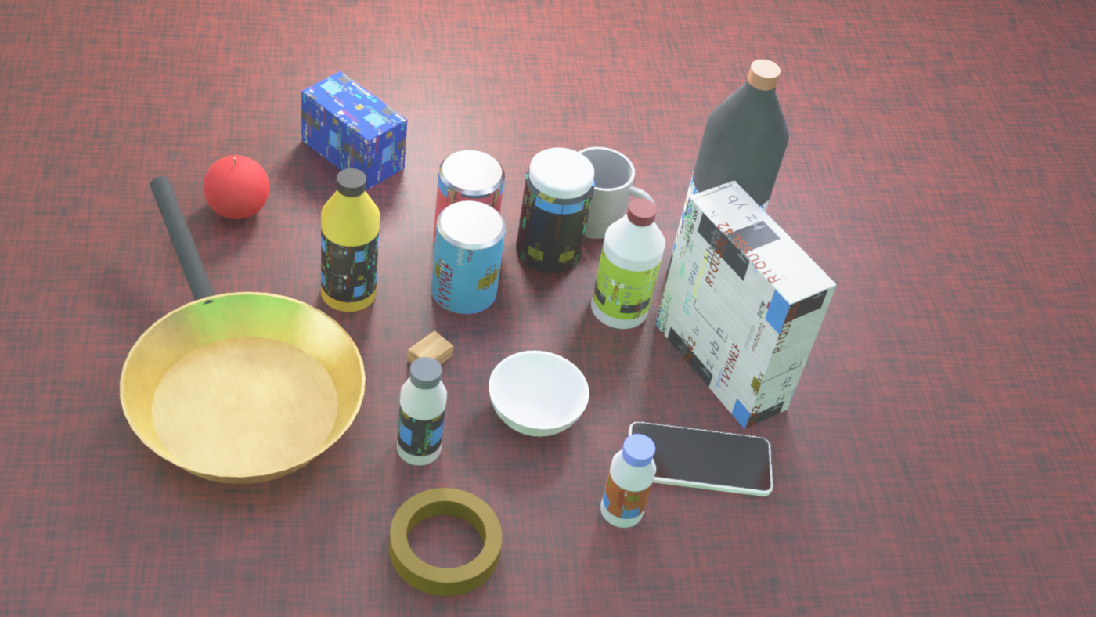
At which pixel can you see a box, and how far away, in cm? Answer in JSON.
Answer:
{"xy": [742, 303], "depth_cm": 141.2}

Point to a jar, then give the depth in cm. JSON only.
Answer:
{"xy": [555, 210], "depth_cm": 153.0}

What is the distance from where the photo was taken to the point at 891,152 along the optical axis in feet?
6.040

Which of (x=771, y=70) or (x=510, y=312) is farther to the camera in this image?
(x=510, y=312)

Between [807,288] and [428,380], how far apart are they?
0.380 m

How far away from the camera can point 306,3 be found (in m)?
1.906

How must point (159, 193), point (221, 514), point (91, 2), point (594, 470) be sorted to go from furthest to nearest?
point (91, 2) > point (159, 193) > point (594, 470) > point (221, 514)

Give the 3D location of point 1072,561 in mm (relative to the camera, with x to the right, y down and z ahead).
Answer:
(537, 258, 1422)

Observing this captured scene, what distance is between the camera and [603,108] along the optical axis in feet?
6.002

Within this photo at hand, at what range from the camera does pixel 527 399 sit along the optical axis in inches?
57.99

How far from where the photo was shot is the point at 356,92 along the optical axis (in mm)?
1667

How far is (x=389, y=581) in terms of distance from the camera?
130.8 cm

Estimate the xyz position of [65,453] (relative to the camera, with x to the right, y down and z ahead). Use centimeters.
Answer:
(-47.2, 14.2, 136.1)

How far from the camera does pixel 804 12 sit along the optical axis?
2.039 m

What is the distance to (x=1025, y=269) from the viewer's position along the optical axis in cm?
171.6

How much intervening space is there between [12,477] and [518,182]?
0.686 metres

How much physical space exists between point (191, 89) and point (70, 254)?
0.315 meters

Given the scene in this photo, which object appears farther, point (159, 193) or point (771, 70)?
point (159, 193)

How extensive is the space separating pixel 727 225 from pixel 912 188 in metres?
0.488
